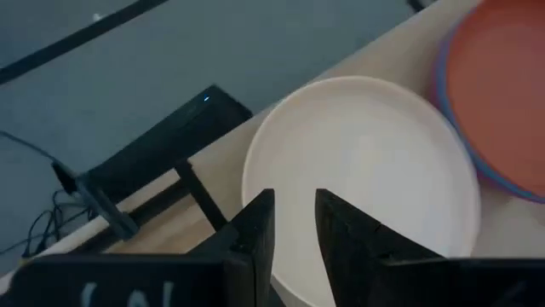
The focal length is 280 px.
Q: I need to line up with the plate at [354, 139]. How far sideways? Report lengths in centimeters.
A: right 5.7 centimetres
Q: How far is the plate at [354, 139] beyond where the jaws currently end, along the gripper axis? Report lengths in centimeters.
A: 12.9 centimetres
